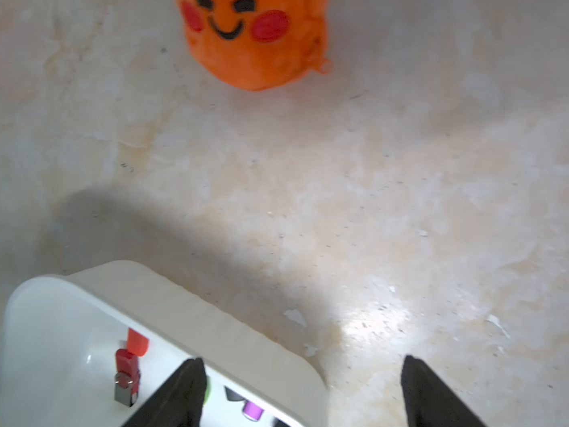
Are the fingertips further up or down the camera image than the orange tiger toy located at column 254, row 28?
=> The fingertips are further down in the camera image.
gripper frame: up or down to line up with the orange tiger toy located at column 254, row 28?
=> Move up.
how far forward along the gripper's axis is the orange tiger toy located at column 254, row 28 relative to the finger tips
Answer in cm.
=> Roughly 9.7 centimeters ahead of the tips.
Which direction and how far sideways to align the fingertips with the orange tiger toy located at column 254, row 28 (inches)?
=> Around 0.8 inches left.
